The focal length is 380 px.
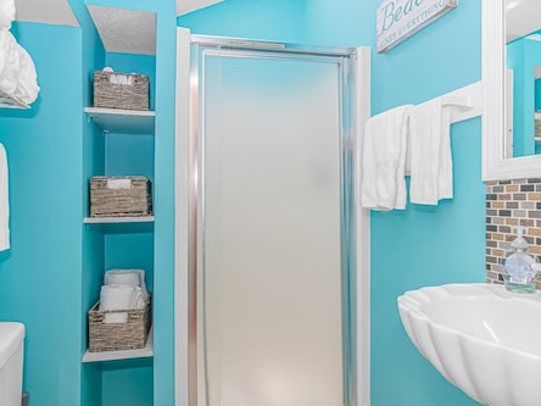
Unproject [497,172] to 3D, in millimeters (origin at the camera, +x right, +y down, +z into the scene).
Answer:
(673, -90, 1146)

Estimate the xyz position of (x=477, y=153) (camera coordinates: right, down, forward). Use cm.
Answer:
(67, -16, 124)

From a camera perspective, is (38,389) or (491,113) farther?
(38,389)

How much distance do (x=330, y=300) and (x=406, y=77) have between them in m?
1.09

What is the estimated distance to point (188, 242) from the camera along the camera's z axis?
171cm

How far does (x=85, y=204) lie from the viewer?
65.4 inches

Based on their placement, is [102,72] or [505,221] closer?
[505,221]

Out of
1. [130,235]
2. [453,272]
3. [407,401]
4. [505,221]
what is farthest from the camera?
[130,235]

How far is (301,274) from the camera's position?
73.1 inches

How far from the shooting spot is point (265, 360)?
5.94ft

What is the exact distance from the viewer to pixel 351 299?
6.30 ft

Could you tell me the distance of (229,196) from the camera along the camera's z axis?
1762mm

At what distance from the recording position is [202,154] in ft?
5.67

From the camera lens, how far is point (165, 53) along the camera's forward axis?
166 cm

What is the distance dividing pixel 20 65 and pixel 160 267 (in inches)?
37.2

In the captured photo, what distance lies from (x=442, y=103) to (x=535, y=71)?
27 centimetres

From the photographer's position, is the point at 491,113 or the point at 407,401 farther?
the point at 407,401

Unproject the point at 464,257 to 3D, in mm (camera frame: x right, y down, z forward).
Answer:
(653, 185, 1298)

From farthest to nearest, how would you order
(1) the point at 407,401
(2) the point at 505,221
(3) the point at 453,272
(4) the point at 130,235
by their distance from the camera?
1. (4) the point at 130,235
2. (1) the point at 407,401
3. (3) the point at 453,272
4. (2) the point at 505,221

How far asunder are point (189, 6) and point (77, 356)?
227cm

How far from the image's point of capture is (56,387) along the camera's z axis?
156 centimetres

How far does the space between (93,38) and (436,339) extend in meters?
1.91

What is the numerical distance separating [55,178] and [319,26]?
1904 millimetres
